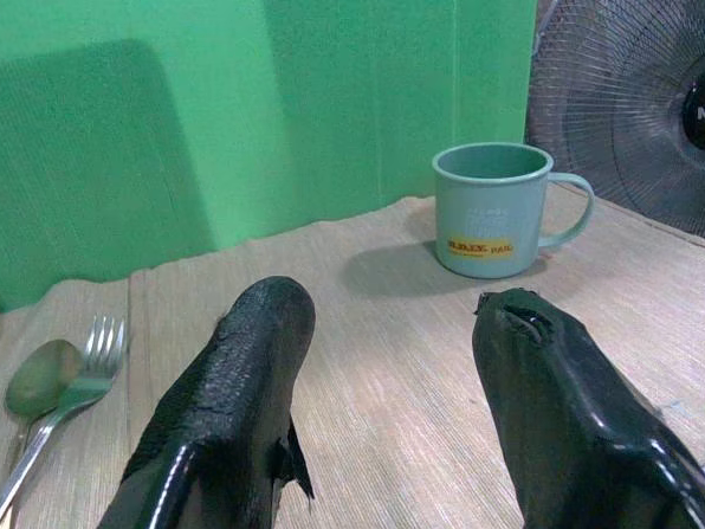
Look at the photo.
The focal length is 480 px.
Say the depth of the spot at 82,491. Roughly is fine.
238 millimetres

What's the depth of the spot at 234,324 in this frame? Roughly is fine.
78 millimetres

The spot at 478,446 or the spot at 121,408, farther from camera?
the spot at 121,408

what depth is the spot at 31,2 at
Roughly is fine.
320 millimetres

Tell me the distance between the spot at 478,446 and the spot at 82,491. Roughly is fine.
196 millimetres

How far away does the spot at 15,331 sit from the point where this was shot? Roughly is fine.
368 millimetres

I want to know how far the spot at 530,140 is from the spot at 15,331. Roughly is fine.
561 millimetres

